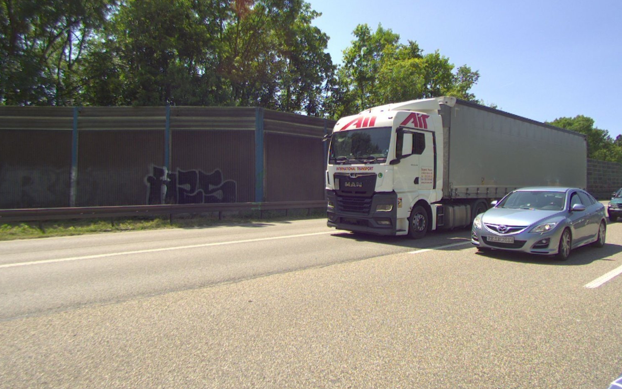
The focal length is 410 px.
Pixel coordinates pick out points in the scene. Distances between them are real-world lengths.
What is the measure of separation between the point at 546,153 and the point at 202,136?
14644 mm

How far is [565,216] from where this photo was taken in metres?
8.49

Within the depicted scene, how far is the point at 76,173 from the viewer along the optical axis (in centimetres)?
1752

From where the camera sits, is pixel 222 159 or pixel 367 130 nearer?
pixel 367 130

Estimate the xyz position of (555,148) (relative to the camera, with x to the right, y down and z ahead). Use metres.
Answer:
(10.47, -1.90, 18.06)

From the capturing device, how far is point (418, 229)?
11483 mm

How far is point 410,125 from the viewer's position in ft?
36.3

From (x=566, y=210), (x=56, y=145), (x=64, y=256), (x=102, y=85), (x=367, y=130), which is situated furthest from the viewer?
(x=102, y=85)

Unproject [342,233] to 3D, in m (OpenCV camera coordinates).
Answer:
(0.92, 1.12, 12.40)

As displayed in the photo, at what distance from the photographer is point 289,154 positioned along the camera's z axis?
64.1 ft

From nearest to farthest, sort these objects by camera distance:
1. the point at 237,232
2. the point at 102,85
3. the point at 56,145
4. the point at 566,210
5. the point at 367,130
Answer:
the point at 566,210 < the point at 367,130 < the point at 237,232 < the point at 56,145 < the point at 102,85

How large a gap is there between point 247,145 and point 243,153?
40 centimetres

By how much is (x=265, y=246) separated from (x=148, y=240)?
3228 millimetres

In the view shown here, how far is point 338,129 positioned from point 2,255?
28.8 feet

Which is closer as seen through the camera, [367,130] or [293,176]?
[367,130]

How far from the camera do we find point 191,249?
9.21 meters

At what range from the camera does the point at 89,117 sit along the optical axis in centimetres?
1766

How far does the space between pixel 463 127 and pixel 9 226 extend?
15062 millimetres

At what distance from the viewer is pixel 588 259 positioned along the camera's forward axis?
27.7 feet

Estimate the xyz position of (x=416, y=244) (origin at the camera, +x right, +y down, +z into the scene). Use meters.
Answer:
(2.57, 1.18, 10.22)

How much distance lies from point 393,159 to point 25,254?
8.59 metres

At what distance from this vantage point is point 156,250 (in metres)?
9.04

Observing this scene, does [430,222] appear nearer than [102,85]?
Yes
